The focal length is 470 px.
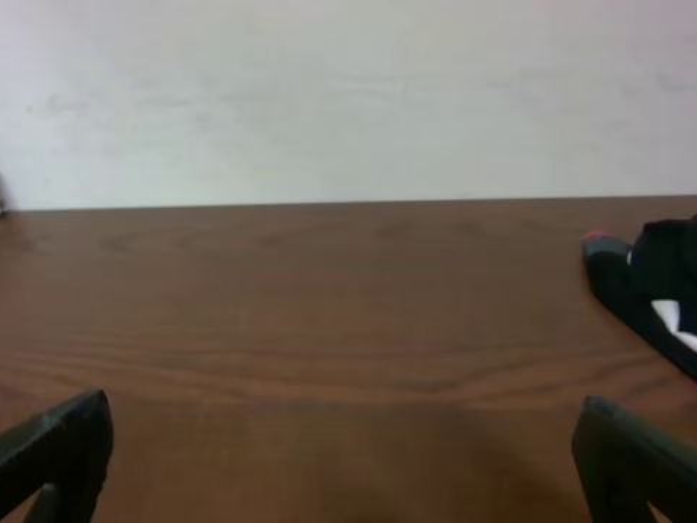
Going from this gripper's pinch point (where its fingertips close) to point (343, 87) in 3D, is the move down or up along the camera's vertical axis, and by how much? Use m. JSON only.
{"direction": "up", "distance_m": 0.236}

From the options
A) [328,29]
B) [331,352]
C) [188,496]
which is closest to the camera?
[188,496]

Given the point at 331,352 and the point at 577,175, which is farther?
the point at 577,175

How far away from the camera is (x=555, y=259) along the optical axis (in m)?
0.458

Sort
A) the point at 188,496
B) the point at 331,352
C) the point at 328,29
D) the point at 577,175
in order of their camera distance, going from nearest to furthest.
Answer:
the point at 188,496 → the point at 331,352 → the point at 328,29 → the point at 577,175

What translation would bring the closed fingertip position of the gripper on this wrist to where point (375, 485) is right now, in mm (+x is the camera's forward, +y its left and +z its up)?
(171, -17, -92)

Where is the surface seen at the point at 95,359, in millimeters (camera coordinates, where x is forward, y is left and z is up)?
(372, 202, -78)

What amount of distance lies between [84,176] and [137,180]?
7.3cm

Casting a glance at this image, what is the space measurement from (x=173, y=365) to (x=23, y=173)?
45.8 centimetres

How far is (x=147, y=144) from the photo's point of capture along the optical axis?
0.598m

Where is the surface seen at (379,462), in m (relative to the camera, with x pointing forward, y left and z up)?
(0.278, -0.018, -0.119)

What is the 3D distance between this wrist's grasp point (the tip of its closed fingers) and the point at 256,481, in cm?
20.6

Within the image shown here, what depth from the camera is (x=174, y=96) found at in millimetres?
566

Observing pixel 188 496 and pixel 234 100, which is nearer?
pixel 188 496

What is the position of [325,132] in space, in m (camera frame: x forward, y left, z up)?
(0.572, 0.027, 0.156)

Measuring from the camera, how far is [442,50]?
0.518 m

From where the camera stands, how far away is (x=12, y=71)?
567 millimetres

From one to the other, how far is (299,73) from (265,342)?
0.326 meters

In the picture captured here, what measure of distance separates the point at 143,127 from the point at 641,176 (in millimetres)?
615

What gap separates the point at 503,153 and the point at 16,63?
1.968 feet

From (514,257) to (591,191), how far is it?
0.196 metres

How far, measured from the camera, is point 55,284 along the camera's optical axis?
1.564 ft

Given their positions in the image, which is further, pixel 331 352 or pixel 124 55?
pixel 124 55

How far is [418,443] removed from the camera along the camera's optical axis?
0.944 ft

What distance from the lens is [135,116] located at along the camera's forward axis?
582 mm

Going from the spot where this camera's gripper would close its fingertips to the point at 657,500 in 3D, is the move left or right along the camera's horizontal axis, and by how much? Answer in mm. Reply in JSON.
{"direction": "right", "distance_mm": 49}

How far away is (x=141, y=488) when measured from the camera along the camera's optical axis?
27.1cm
